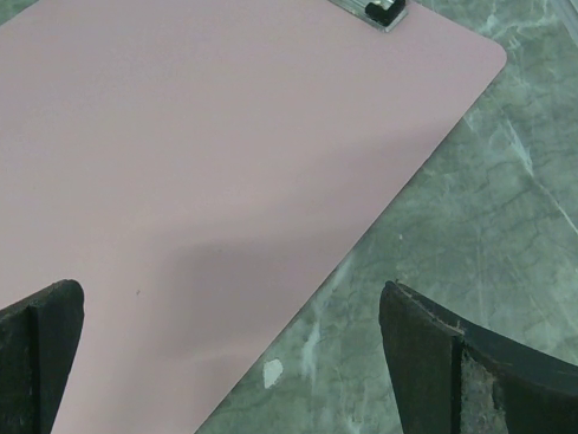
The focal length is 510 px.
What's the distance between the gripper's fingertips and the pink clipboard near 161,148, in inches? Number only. 4.4
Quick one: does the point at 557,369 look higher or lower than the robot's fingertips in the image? lower
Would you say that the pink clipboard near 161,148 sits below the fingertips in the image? no
